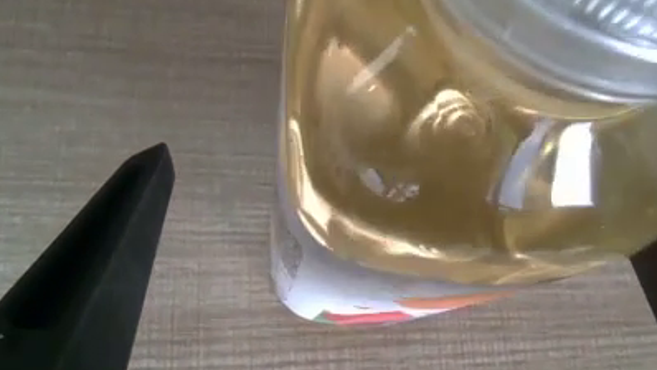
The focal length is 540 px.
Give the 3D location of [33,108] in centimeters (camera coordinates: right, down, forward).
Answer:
(-11.1, -2.9, 20.1)

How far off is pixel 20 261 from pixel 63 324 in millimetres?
127

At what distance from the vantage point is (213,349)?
0.182 m

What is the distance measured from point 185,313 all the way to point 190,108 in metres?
0.079

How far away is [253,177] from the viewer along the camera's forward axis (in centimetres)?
20.5

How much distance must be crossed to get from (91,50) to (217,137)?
62 millimetres

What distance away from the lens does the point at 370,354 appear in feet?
0.618

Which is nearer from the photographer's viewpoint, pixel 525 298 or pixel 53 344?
pixel 53 344

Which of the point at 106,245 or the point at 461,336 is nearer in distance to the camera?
the point at 106,245

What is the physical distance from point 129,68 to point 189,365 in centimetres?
11.6

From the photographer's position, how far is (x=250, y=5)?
229 mm

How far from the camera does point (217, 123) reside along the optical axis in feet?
0.689

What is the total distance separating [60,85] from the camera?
0.206 metres

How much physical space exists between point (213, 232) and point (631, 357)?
0.543 feet

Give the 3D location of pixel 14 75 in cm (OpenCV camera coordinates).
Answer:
(-12.0, -4.2, 20.4)

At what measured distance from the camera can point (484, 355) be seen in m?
0.194

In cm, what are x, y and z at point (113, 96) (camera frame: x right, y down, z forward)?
(-8.4, -3.4, 20.7)

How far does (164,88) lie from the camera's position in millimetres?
211

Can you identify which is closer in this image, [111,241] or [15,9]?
[111,241]

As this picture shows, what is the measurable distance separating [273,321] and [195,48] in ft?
0.373

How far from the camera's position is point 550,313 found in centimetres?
20.2
